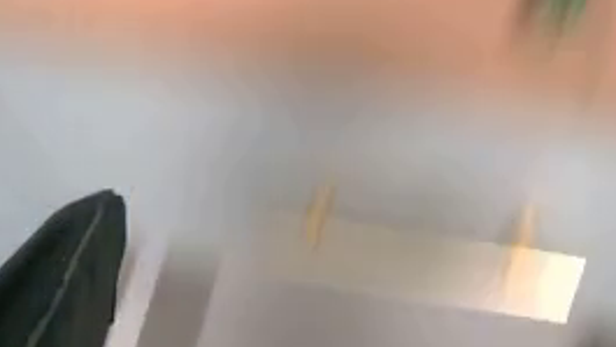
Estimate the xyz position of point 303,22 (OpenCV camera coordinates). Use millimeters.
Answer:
(-1, -50, 261)

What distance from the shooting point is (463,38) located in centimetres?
25.5

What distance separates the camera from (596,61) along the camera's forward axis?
0.247 metres

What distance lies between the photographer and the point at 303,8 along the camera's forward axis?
264mm

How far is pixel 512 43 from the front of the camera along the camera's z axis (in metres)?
0.252

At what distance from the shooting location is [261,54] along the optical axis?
0.255 m

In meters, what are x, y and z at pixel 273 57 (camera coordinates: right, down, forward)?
(-0.011, -0.038, 0.255)

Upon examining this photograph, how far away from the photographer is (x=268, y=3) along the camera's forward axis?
265 millimetres

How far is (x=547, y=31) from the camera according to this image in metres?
0.254

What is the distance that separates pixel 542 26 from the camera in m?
0.255

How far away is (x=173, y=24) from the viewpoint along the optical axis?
0.263 metres
